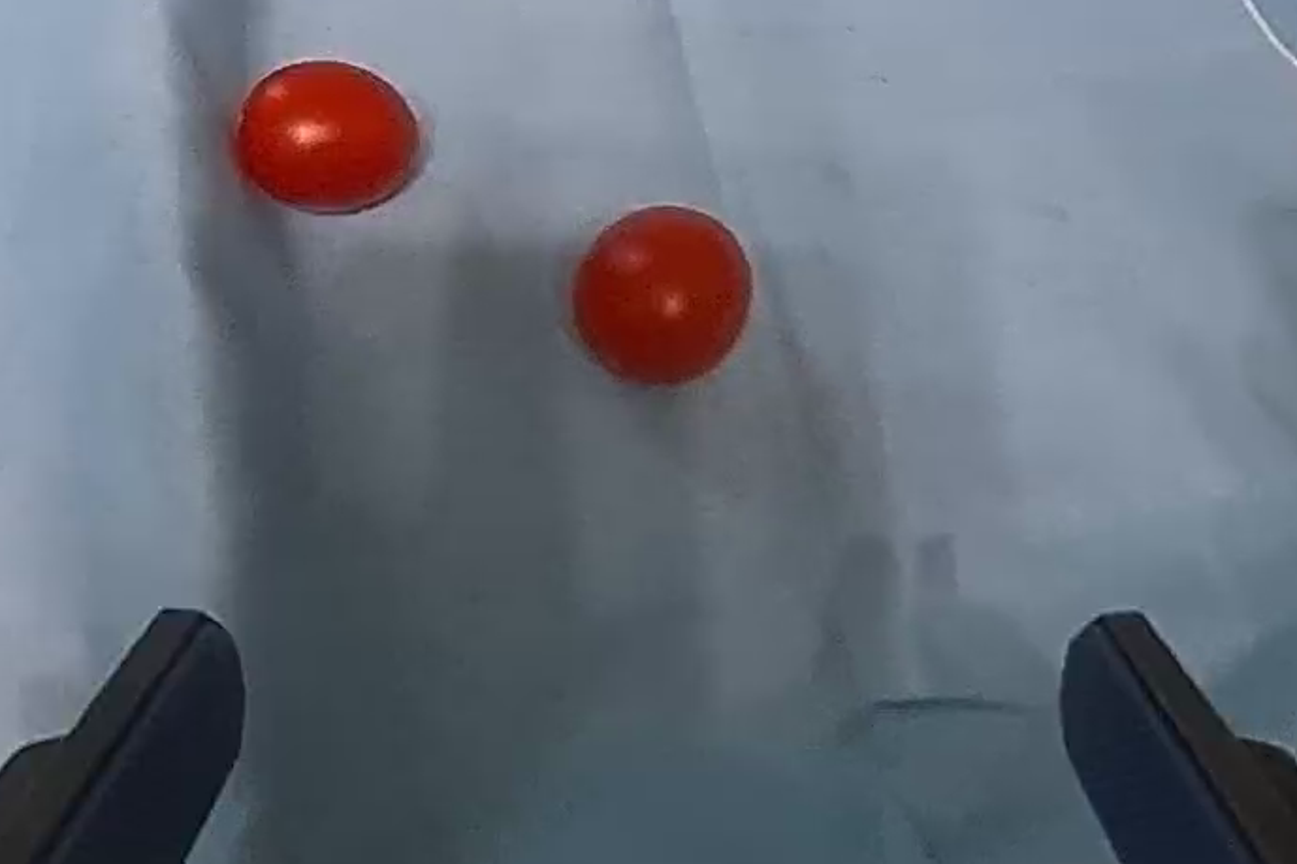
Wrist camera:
the red cherry tomato at (667, 287) grip opening:
2.7 centimeters.
the red cherry tomato at (667, 287) depth from viewpoint:
17.2 centimeters.
